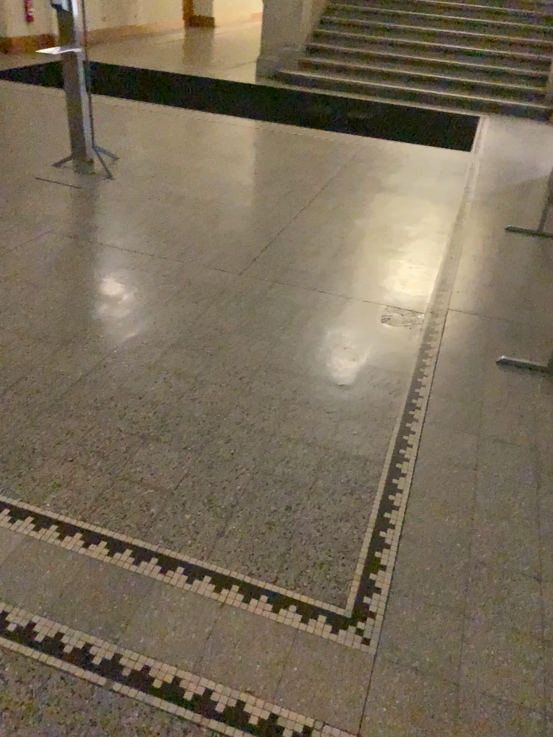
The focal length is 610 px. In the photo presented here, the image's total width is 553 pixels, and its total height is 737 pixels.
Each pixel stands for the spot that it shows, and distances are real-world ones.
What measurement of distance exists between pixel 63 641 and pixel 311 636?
601 millimetres

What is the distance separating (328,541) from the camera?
1.79m

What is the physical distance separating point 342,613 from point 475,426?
1023 millimetres

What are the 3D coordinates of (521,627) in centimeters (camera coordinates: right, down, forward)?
(64, 70, 160)

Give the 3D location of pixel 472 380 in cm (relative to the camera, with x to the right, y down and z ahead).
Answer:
(84, 8, 259)

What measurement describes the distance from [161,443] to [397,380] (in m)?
1.03

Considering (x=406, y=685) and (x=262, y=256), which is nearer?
(x=406, y=685)

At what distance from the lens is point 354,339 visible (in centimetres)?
280

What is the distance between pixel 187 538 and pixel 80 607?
1.11 ft

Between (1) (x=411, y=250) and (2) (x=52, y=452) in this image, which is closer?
(2) (x=52, y=452)

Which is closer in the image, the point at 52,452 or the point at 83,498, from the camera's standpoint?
the point at 83,498

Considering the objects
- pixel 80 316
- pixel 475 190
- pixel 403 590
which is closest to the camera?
pixel 403 590

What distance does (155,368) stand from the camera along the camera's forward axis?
8.15ft

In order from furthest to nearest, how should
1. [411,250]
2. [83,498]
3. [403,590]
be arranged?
[411,250]
[83,498]
[403,590]

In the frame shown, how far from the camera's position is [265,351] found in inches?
105

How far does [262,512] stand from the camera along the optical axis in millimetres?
1865

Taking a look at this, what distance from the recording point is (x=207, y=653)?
4.82 feet

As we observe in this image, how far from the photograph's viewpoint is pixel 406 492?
1997 mm

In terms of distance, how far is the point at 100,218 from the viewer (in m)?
3.80

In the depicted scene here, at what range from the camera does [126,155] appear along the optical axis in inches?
196

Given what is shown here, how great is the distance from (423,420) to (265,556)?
909 millimetres

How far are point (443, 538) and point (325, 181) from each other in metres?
3.61

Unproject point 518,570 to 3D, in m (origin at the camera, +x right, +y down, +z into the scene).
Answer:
(0.70, 0.60, 1.75)
